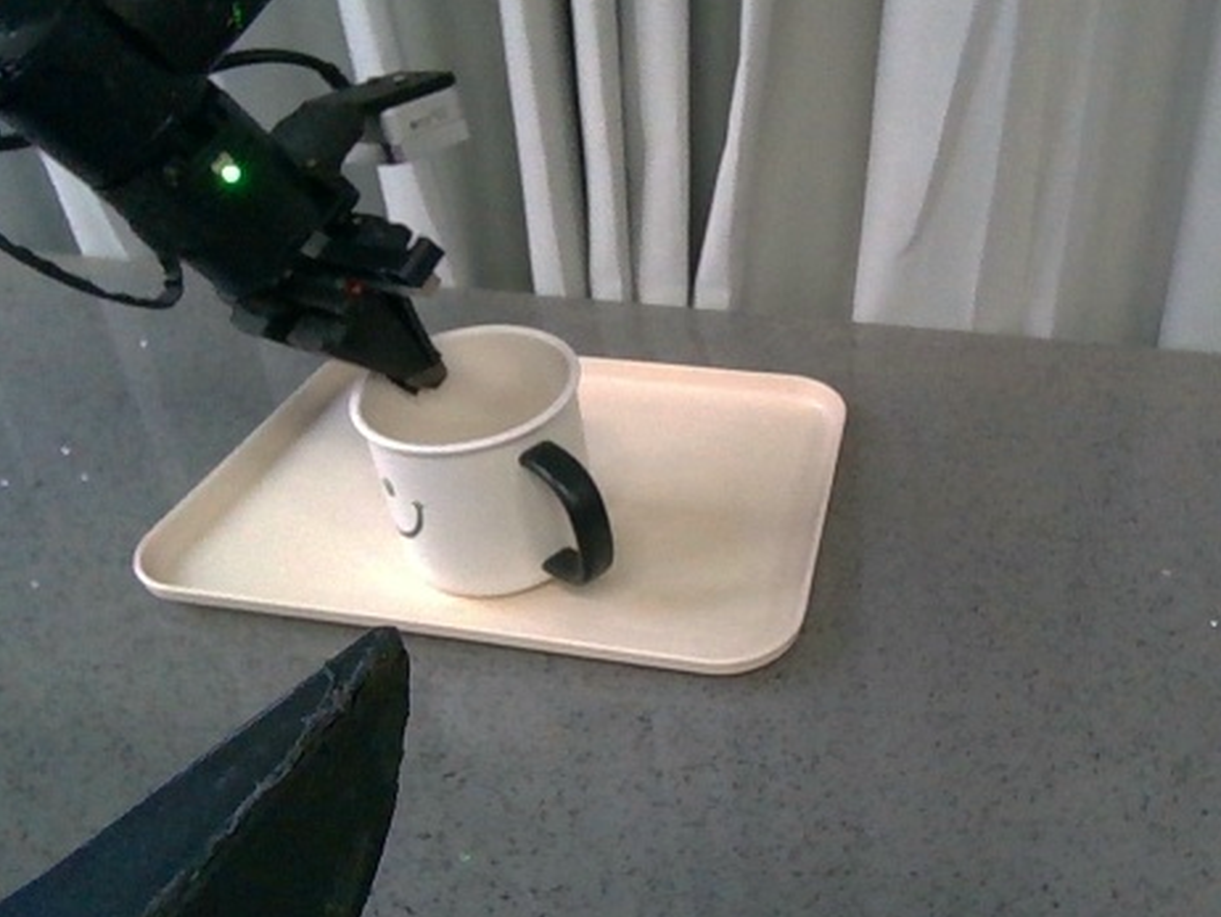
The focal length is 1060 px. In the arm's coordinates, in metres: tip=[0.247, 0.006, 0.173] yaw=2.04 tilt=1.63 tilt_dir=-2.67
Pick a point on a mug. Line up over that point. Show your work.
Mug: at (474, 482)
Going straight down, the gripper lands: below the picture
Offset right in the picture: about -0.126 m
Offset up in the picture: about 0.284 m
Picture right, in the arm's axes = (cos(yaw), sin(yaw)) = (cos(2.04), sin(2.04)) = (-0.452, 0.892)
Picture up, in the arm's axes = (-sin(yaw), cos(yaw)) = (-0.892, -0.452)
Move = offset right * picture right + offset up * picture up = -0.126 * (-0.452, 0.892) + 0.284 * (-0.892, -0.452) = (-0.196, -0.241) m
Goal = tip + move = (0.247, 0.006) + (-0.196, -0.241) = (0.051, -0.235) m
Length of the move = sqrt((-0.196)^2 + (-0.241)^2) = 0.311 m
Lined up before the move (within 0.02 m)? 0.311 >= 0.02, so no
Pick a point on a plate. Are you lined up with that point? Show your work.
Plate: at (709, 577)
Going straight down, the gripper lands: below the picture
Offset right in the picture: about -0.036 m
Offset up in the picture: about 0.311 m
Picture right, in the arm's axes = (cos(yaw), sin(yaw)) = (cos(2.04), sin(2.04)) = (-0.452, 0.892)
Picture up, in the arm's axes = (-sin(yaw), cos(yaw)) = (-0.892, -0.452)
Move = offset right * picture right + offset up * picture up = -0.036 * (-0.452, 0.892) + 0.311 * (-0.892, -0.452) = (-0.261, -0.173) m
Goal = tip + move = (0.247, 0.006) + (-0.261, -0.173) = (-0.014, -0.167) m
Length of the move = sqrt((-0.261)^2 + (-0.173)^2) = 0.313 m
Lined up (within 0.02 m)? 0.313 >= 0.02, so no
